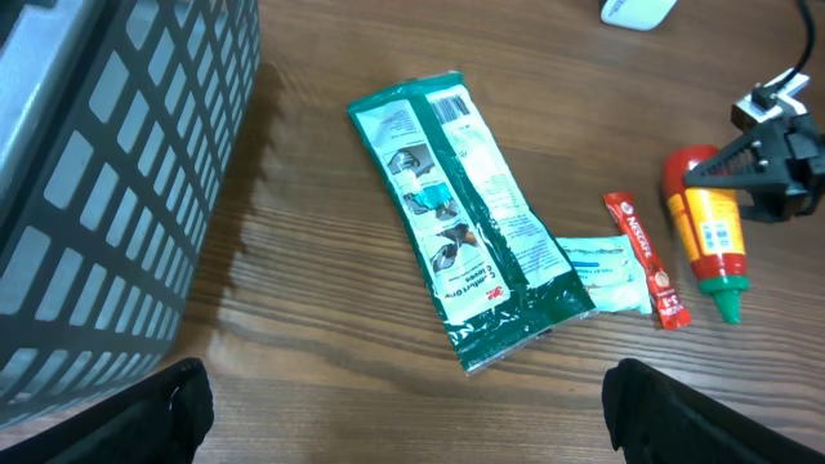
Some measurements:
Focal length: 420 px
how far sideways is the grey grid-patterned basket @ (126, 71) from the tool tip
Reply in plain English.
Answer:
12.4 cm to the left, roughly.
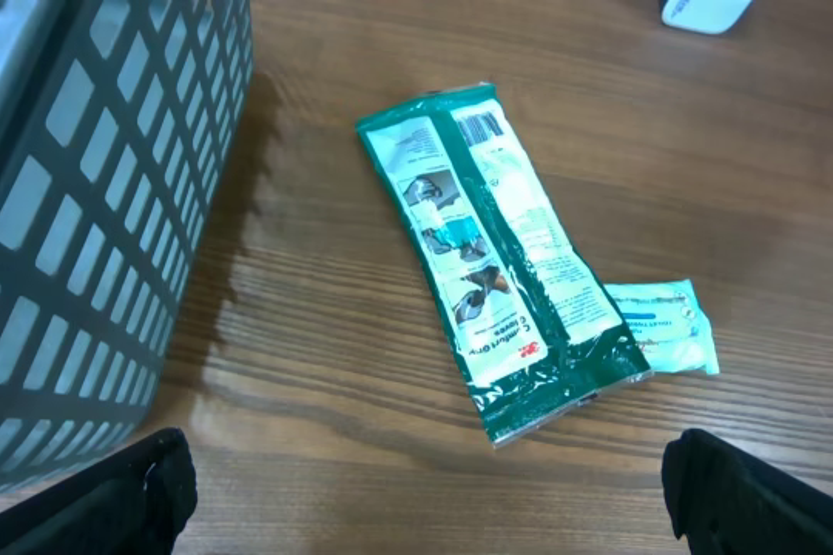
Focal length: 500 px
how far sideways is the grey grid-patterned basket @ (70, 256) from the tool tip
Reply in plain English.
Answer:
14.1 cm to the left, roughly.
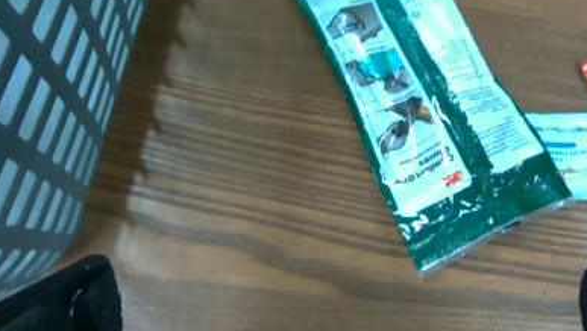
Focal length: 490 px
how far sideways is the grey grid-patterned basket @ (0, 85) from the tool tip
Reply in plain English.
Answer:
14.1 cm to the left, roughly.
